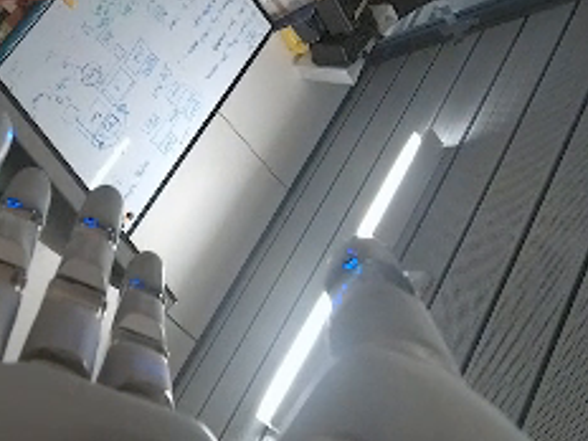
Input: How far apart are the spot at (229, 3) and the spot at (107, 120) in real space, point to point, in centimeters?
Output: 71.4 cm
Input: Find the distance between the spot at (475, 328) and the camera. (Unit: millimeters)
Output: 1908 mm
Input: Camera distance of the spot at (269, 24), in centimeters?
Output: 250.5 cm
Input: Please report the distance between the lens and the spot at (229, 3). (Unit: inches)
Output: 93.7 in
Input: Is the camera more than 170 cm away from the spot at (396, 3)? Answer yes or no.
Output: yes
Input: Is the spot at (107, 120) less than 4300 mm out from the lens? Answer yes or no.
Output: yes
